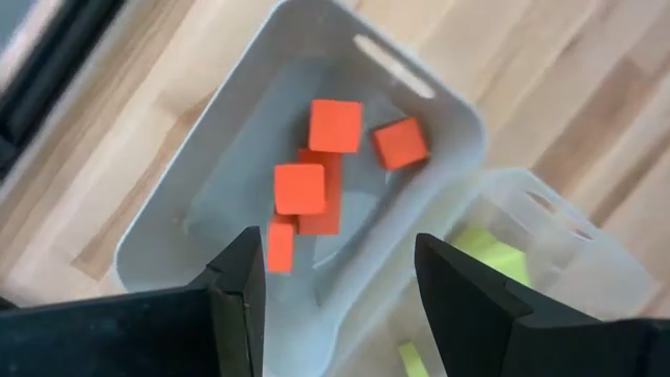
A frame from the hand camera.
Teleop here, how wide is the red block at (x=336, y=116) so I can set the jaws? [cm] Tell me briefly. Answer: Looks like 3 cm.
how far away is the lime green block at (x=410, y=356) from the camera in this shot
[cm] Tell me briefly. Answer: Depth: 28 cm.
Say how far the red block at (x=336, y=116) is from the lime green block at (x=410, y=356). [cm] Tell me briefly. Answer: Best guess: 20 cm.
